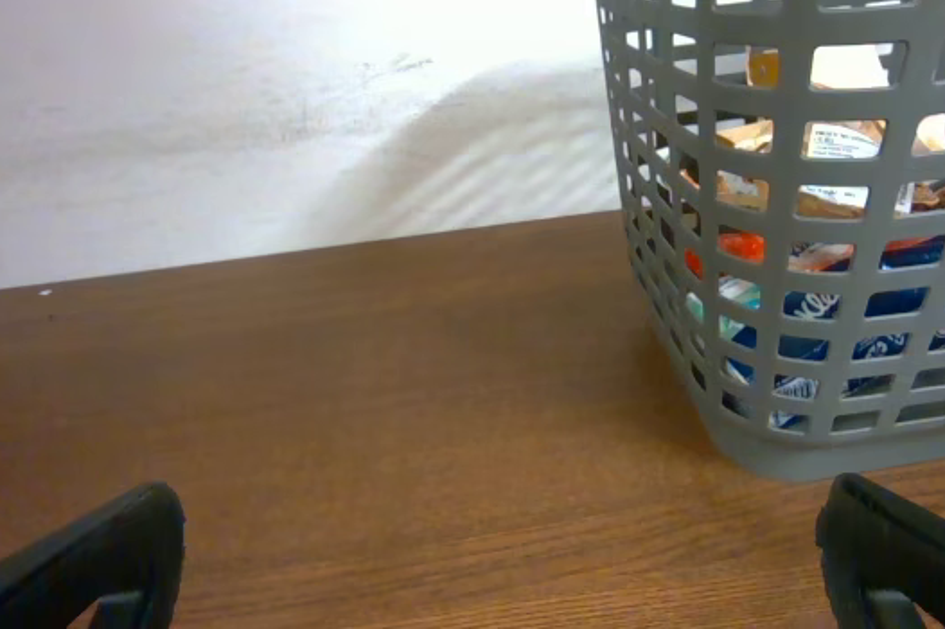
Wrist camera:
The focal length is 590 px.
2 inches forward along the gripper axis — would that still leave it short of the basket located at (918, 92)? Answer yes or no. Yes
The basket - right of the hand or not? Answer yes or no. Yes
